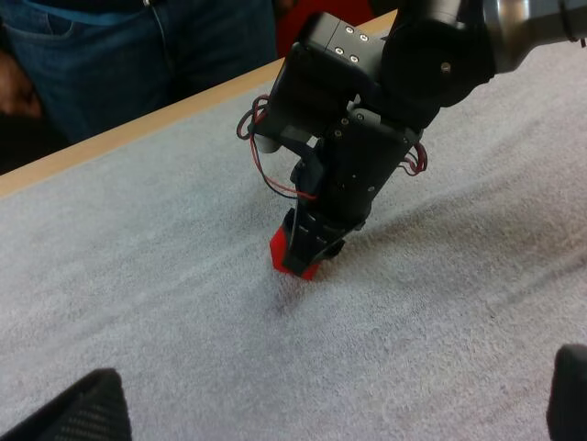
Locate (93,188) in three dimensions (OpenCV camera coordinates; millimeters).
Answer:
(-234, -46, 622)

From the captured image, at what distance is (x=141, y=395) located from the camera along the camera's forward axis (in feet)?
1.526

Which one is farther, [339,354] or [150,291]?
[150,291]

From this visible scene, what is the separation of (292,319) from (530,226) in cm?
24.1

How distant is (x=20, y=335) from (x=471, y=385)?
1.304 ft

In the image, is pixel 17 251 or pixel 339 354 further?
pixel 17 251

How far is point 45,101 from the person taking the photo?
0.728 metres

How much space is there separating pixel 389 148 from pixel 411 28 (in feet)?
0.271

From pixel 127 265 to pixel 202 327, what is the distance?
110mm

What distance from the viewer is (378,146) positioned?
0.377m

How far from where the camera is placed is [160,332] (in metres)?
0.500

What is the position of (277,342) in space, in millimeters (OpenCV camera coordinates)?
(-23, 96, 482)

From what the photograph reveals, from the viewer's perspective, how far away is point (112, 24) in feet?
2.159

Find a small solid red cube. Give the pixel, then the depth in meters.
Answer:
[279,251], 0.500 meters

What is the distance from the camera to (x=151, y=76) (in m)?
0.736

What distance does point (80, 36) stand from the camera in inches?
25.76

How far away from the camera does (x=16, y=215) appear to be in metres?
0.609

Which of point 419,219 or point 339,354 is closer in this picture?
point 339,354
